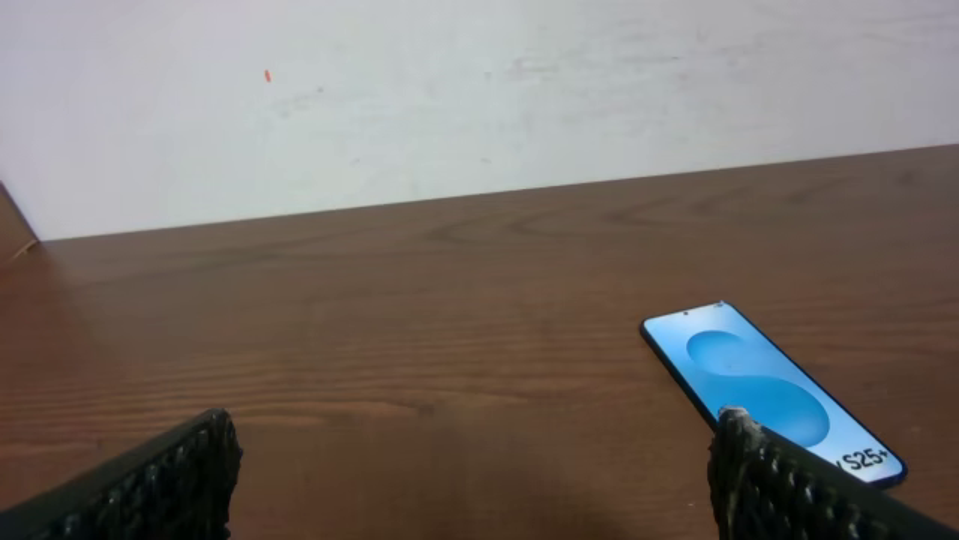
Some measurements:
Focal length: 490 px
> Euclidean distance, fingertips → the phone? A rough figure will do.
The phone is located 275 millimeters from the end effector's fingertips.
